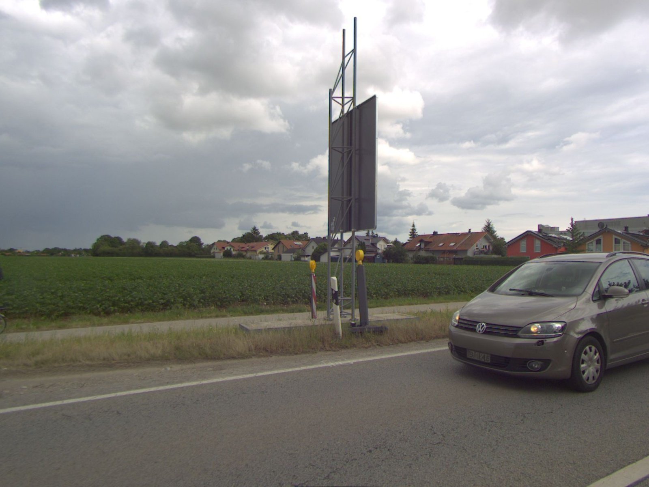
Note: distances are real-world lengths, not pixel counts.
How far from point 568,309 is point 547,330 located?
401 mm

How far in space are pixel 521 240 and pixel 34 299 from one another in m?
70.4

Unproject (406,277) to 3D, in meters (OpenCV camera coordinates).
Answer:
(3.74, 1.48, 18.06)

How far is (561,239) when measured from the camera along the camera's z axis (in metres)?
56.8

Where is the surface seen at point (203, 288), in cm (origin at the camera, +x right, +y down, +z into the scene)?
(-391, 140, 1309)

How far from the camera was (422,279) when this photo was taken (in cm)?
1746

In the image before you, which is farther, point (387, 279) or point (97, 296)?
point (387, 279)

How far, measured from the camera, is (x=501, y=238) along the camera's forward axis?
7862 centimetres

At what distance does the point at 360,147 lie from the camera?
801 cm

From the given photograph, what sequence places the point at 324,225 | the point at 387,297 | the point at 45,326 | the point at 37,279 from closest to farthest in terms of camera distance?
the point at 324,225
the point at 45,326
the point at 37,279
the point at 387,297

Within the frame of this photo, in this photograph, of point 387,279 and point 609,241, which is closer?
point 387,279

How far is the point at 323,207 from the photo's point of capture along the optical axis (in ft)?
30.4

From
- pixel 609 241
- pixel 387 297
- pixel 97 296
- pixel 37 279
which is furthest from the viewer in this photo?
pixel 609 241

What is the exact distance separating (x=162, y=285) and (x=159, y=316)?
2.24 m

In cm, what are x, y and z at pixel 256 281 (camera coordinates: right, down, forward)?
(-257, 141, 1538)

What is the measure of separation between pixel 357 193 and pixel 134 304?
25.5ft

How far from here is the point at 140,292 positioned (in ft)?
39.1

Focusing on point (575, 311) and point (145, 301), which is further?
point (145, 301)

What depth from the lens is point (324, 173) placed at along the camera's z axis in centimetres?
931

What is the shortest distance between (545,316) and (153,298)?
1081 cm

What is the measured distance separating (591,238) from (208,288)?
6346 centimetres

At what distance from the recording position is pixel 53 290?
1283 centimetres

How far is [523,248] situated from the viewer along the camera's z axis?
2639 inches
